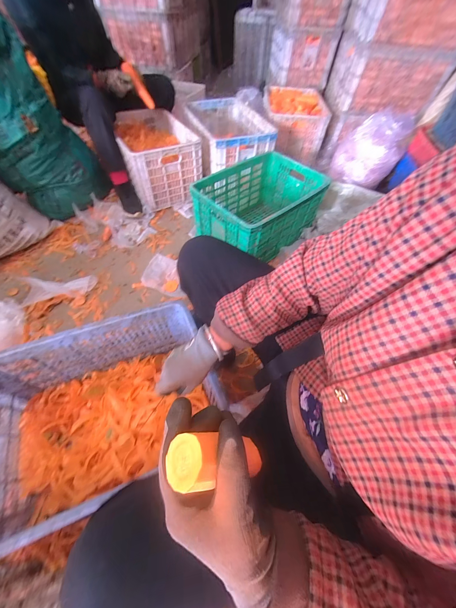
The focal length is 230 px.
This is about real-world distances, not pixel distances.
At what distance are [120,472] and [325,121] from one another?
70.59 inches

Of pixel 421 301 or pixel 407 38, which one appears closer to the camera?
pixel 421 301

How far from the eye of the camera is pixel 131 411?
0.59 metres

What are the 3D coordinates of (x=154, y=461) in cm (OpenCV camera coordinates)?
(-17.5, 37.5, 53.9)

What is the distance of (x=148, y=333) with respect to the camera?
2.063 ft

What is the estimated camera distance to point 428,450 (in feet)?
0.55

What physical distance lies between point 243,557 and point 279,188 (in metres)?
1.26

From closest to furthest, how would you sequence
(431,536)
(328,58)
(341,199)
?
(431,536)
(341,199)
(328,58)

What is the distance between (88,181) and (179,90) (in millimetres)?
906

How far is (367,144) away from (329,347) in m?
1.15

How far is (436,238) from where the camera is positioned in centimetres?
18.1

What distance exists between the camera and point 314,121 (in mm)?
1275

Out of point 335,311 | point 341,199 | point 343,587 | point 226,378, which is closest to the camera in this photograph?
point 343,587

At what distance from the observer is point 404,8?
1.00 meters

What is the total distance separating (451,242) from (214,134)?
5.468 feet

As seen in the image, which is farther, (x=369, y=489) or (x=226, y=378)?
(x=226, y=378)

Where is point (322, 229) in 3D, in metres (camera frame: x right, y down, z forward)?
(0.441, -0.349, 1.059)

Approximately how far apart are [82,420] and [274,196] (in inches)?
47.62

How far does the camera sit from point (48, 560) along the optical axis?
48.5 centimetres

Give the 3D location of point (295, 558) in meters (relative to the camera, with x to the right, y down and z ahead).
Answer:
(0.057, 0.214, 0.190)

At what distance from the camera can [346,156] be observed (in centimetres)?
106.7

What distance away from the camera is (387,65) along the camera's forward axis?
1124 millimetres
